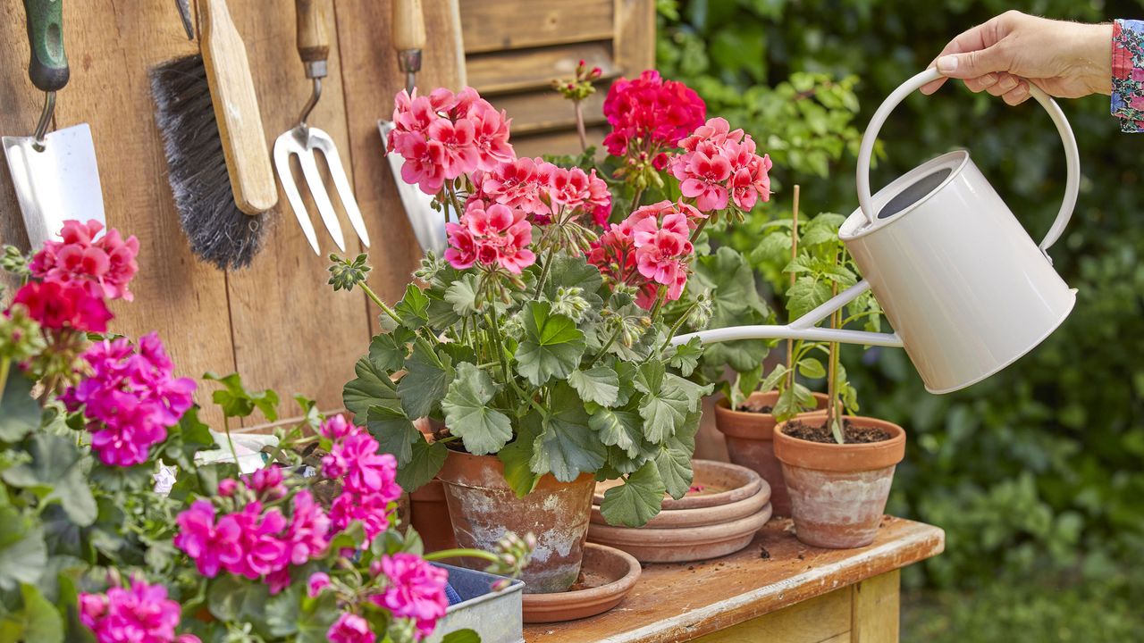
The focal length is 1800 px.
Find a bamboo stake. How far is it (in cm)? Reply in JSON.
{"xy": [792, 284], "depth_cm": 182.4}
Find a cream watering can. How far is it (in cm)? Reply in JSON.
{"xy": [944, 264], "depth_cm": 155.0}
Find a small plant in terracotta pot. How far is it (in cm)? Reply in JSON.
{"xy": [555, 317], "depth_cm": 145.8}
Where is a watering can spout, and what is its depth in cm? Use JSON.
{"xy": [802, 326], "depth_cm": 163.1}
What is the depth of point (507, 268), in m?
1.41
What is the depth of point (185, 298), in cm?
178.9
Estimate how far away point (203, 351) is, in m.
1.81
